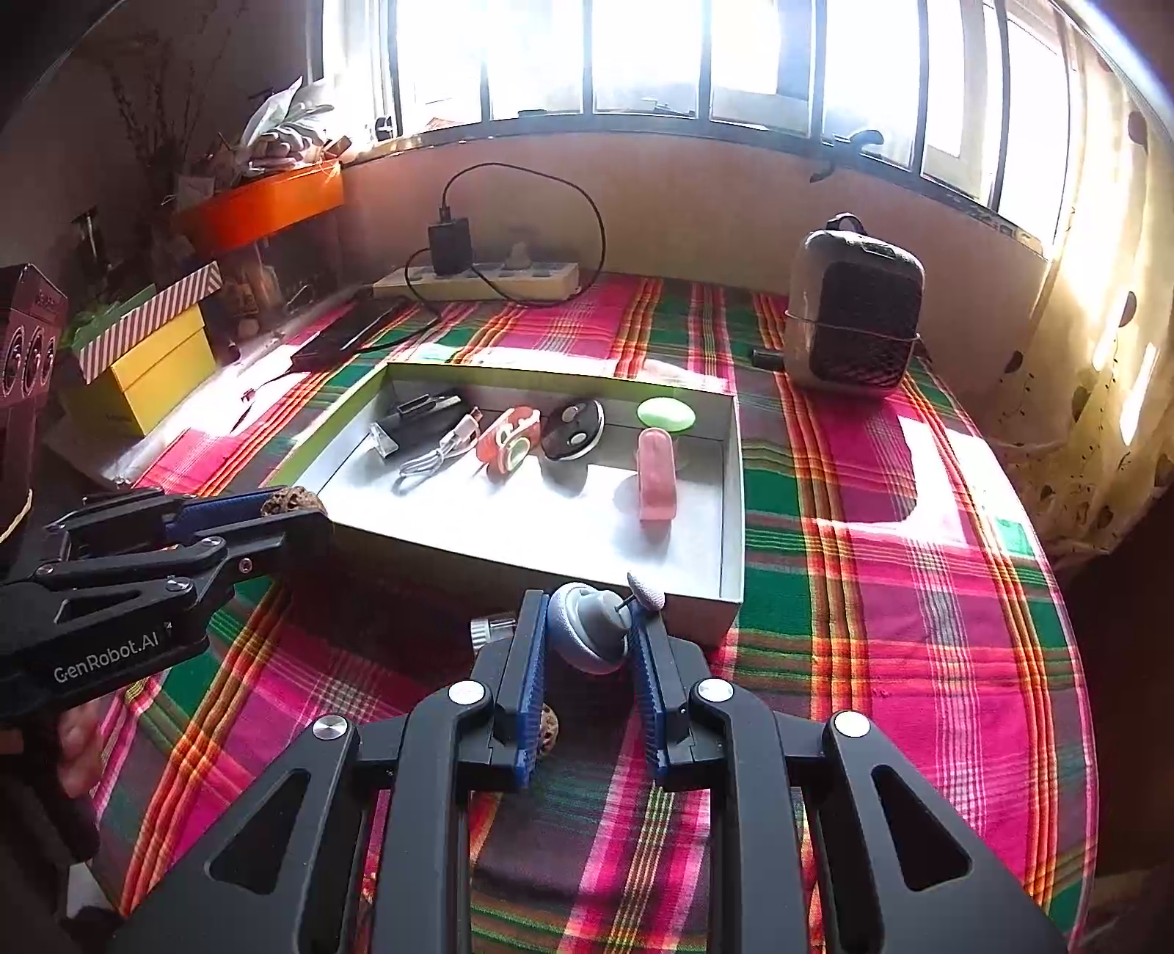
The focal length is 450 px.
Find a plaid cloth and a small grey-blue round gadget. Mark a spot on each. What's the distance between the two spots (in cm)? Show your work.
Plaid cloth: pixel (880, 514), depth ≈ 23.6 cm
Small grey-blue round gadget: pixel (587, 635), depth ≈ 10.8 cm
Difference in the image plane ≈ 18.5 cm
Depth difference = 23.6 - 10.8 = 12.8 cm
Straight-line distance = sqrt(difference in the image plane^2 + depth difference^2) = sqrt(18.5^2 + 12.8^2) = 22.5 cm
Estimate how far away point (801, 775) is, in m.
0.062
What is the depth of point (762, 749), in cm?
6.1
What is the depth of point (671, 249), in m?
0.512
